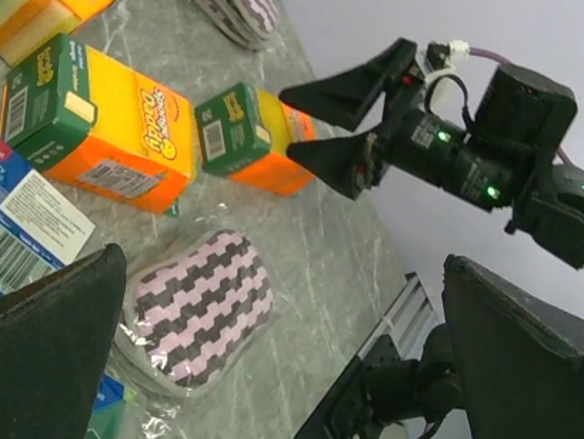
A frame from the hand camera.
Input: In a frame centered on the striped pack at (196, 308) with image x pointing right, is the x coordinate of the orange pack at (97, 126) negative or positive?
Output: Negative.
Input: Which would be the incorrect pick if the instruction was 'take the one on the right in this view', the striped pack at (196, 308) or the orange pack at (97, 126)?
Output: The orange pack.
